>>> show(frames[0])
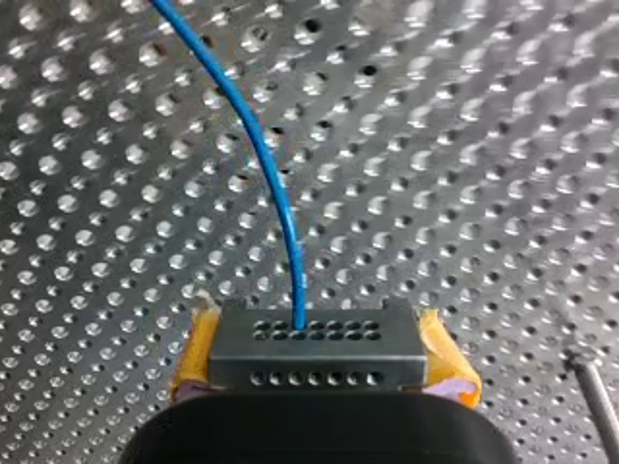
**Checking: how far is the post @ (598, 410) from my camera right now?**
Approximately 29.2 cm.

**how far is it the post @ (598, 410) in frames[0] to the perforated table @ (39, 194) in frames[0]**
Approximately 29.0 cm.

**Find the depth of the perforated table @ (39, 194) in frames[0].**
Approximately 26.6 cm.

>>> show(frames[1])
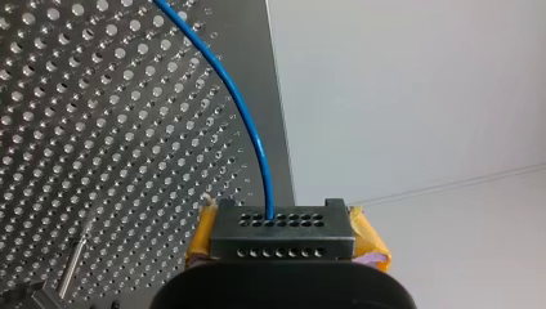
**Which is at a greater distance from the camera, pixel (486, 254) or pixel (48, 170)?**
Pixel (486, 254).

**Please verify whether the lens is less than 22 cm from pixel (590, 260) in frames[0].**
No.

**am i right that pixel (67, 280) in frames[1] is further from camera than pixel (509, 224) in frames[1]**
No.

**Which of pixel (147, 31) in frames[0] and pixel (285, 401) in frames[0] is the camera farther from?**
Pixel (147, 31) in frames[0].

